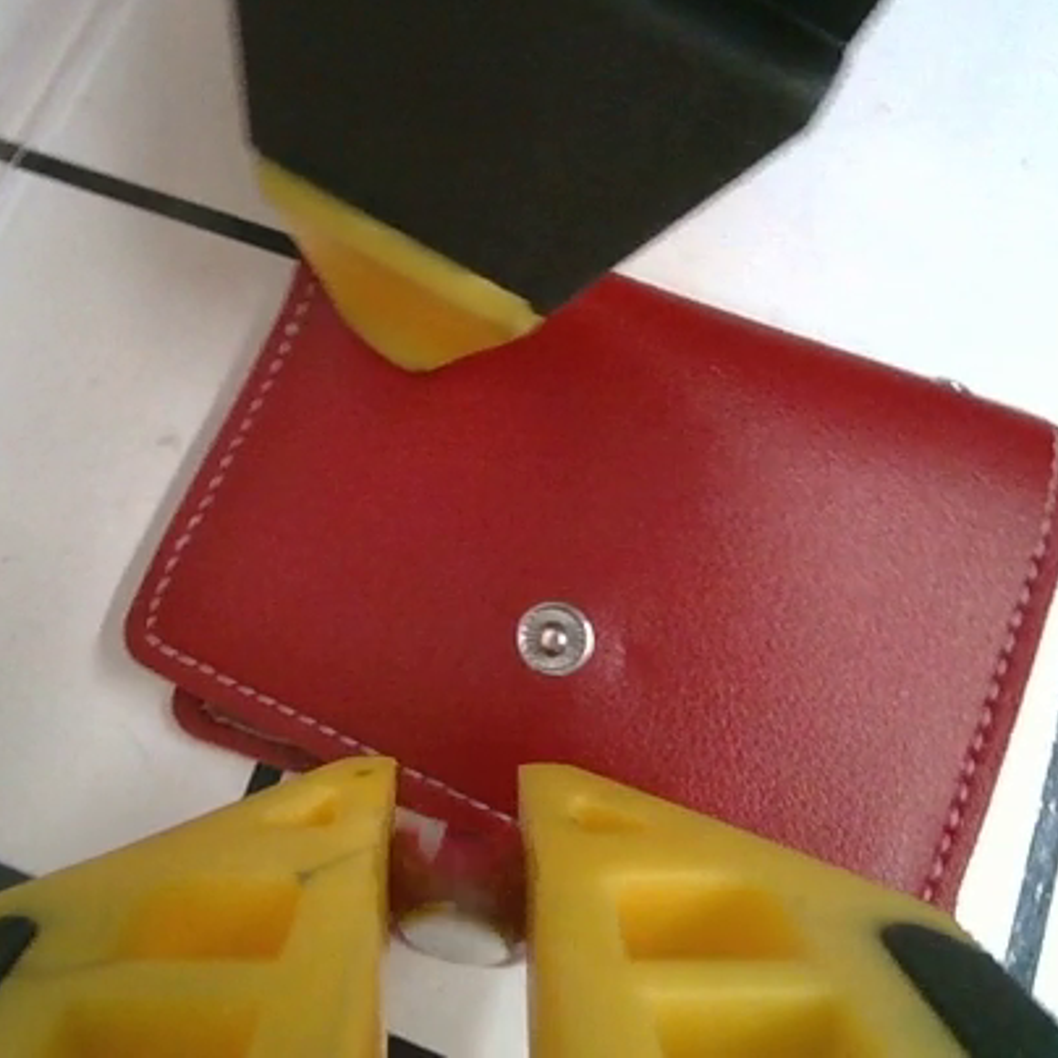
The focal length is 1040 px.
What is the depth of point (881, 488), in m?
0.132
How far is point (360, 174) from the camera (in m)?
0.101
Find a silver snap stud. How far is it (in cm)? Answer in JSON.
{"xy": [556, 632], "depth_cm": 13.0}
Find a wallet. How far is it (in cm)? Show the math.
Position in the image: (718, 561)
Edges: (213, 447), (1014, 710)
Size in the image = √((1014 − 213)² + (710 − 447)²) = 843 px
Physical size ≈ 10.6 cm
Depth = focal length × physical size / size in the image = 1040 × 10.6 / 843 = 13.1 cm
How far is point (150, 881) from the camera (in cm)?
6.9
